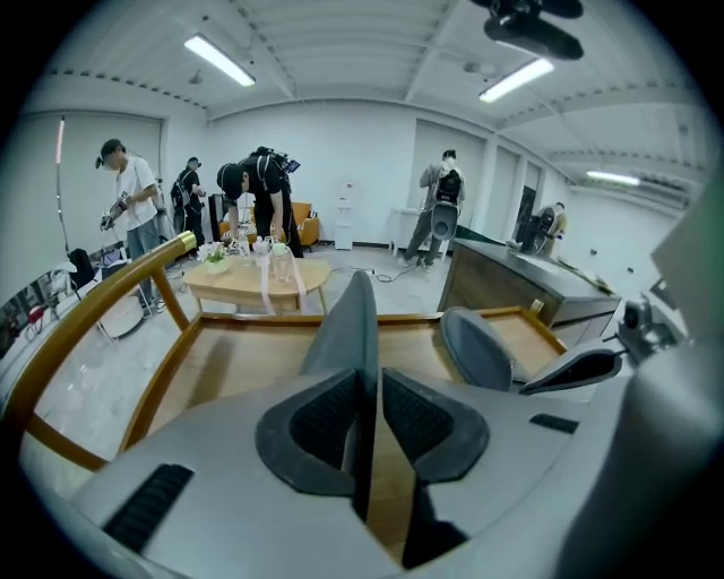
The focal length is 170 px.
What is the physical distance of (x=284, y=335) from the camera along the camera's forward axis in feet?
0.751

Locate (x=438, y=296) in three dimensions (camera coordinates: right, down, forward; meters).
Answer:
(0.762, 0.106, 1.733)

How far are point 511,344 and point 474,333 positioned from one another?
0.360 feet

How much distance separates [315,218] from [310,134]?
4.918ft

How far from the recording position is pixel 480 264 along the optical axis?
0.502 meters

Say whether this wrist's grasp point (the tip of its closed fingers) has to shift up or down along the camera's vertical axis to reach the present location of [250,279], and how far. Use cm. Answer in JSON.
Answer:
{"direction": "up", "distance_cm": 9.1}

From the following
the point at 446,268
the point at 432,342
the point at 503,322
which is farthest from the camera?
the point at 446,268

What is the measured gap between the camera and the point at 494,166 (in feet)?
8.087

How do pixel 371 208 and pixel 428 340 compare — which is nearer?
pixel 428 340

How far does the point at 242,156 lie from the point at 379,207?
8.975 feet

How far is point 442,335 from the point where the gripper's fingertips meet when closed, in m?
0.171

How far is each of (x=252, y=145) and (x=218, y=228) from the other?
1.623m

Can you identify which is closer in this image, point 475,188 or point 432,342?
point 432,342

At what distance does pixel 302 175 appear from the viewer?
255.2 cm

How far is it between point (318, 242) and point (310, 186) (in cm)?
102.6

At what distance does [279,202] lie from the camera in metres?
1.198

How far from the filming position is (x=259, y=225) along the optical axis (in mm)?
1386

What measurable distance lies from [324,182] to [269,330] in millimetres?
3091

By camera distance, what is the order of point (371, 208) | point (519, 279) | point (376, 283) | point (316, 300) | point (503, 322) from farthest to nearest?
1. point (371, 208)
2. point (376, 283)
3. point (316, 300)
4. point (519, 279)
5. point (503, 322)

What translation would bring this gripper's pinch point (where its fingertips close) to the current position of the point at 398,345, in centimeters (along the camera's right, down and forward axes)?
(3.8, 3.1, 12.5)

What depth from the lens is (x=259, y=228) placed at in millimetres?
1402

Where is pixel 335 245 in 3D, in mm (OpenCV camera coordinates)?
(-533, -706, 2869)

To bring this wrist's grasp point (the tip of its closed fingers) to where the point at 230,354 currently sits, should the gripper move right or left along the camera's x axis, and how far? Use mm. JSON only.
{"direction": "left", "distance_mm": 193}

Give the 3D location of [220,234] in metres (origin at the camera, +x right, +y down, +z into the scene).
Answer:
(-2.549, -0.911, 2.376)

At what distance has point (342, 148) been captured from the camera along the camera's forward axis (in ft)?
7.823

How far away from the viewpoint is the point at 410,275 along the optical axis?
2163 mm

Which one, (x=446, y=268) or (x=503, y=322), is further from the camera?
(x=446, y=268)
